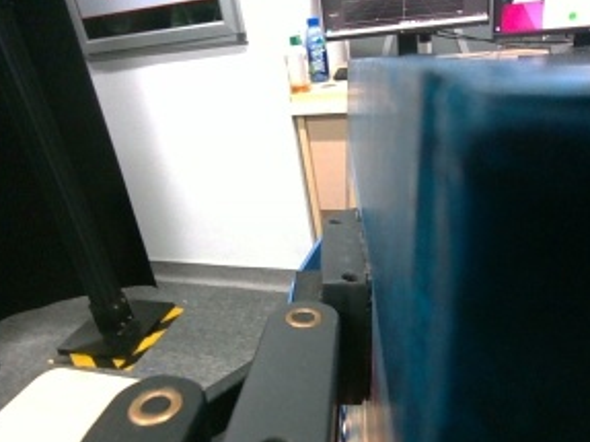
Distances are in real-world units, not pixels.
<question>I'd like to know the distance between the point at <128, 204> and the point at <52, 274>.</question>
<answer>Between the point at <128, 204> and the point at <52, 274>, the distance is 0.40 m.</answer>
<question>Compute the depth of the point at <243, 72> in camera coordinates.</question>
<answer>The z-distance from the camera to the point at <243, 72> is 1.43 m.</answer>
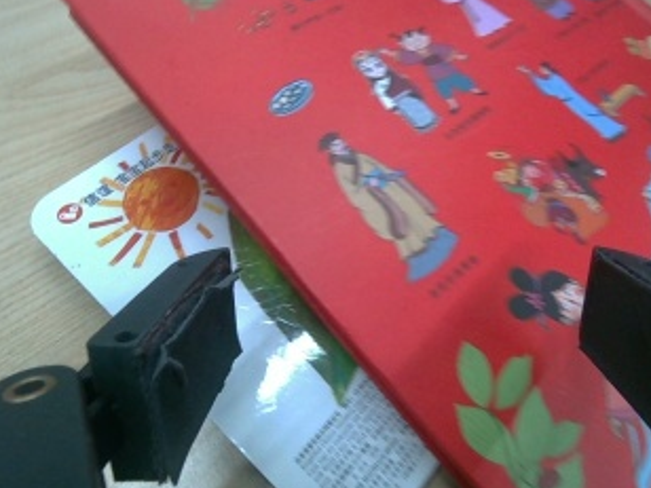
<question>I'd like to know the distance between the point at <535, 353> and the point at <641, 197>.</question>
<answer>Between the point at <535, 353> and the point at <641, 197>, the distance is 0.06 m.</answer>
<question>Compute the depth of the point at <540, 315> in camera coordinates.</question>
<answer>The z-distance from the camera to the point at <540, 315> is 0.11 m.</answer>
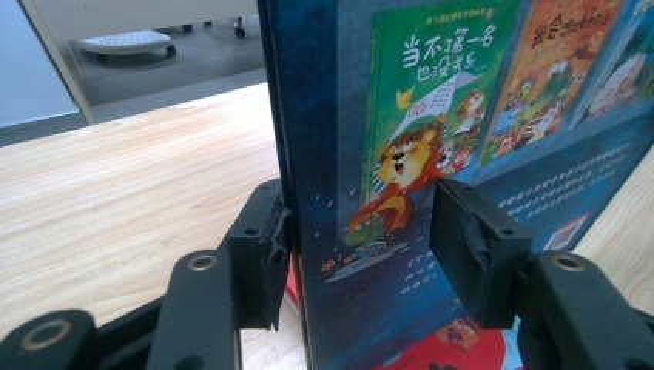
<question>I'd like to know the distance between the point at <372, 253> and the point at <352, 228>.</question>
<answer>Between the point at <372, 253> and the point at <352, 228>, the distance is 0.02 m.</answer>
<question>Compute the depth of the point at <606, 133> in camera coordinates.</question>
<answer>The z-distance from the camera to the point at <606, 133> is 0.17 m.</answer>
